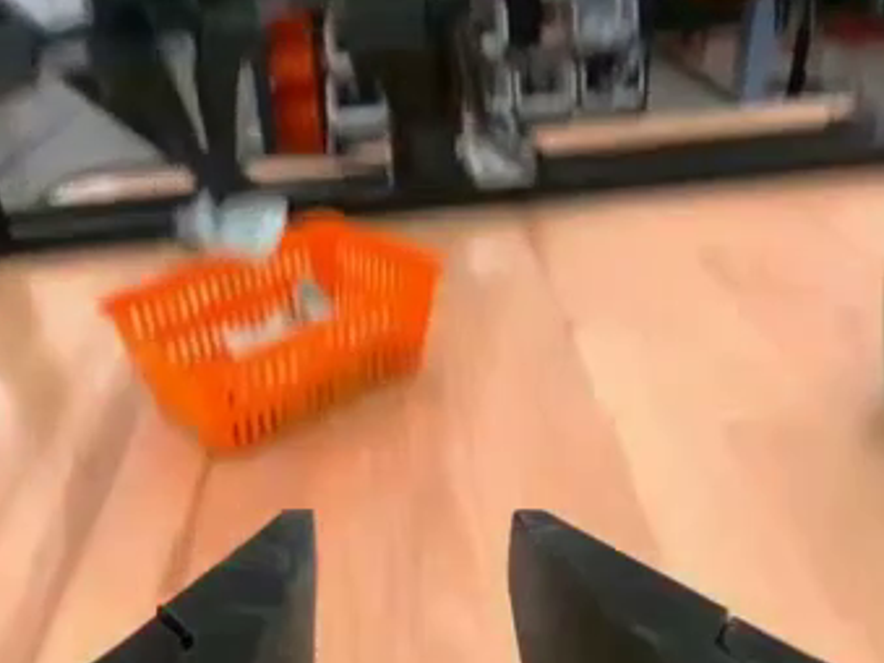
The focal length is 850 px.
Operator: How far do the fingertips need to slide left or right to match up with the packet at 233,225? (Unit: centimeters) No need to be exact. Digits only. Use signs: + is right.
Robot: -6
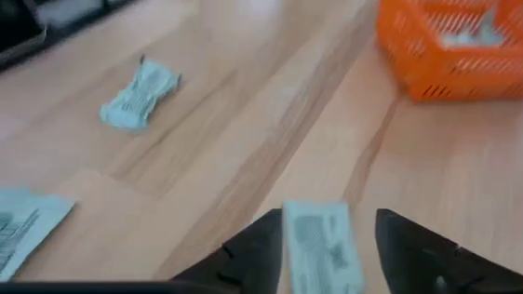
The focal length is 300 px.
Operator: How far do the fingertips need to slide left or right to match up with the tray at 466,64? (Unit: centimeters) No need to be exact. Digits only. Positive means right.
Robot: 10
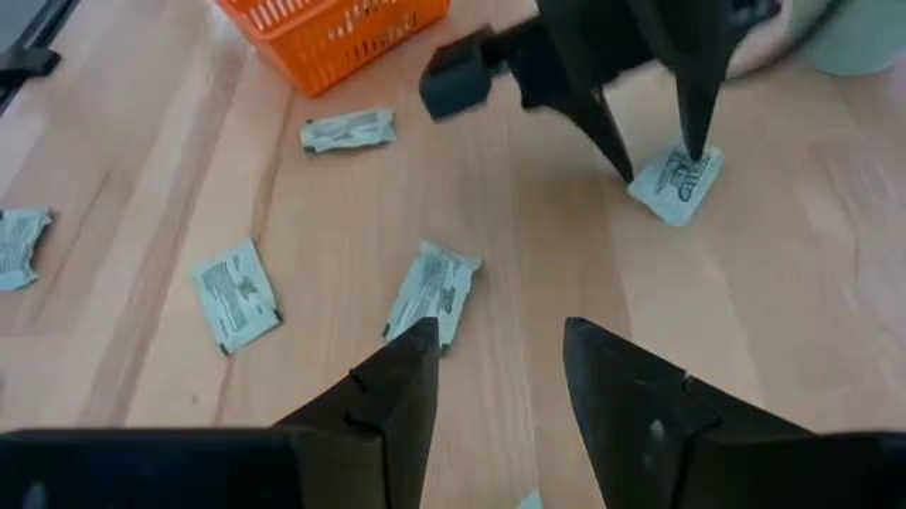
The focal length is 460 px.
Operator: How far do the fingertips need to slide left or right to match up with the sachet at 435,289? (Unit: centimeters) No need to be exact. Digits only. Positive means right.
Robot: -2
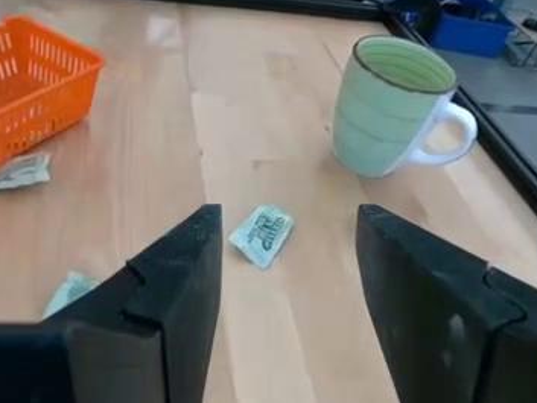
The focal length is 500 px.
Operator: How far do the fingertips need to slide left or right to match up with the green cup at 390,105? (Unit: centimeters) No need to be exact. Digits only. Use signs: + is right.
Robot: 10
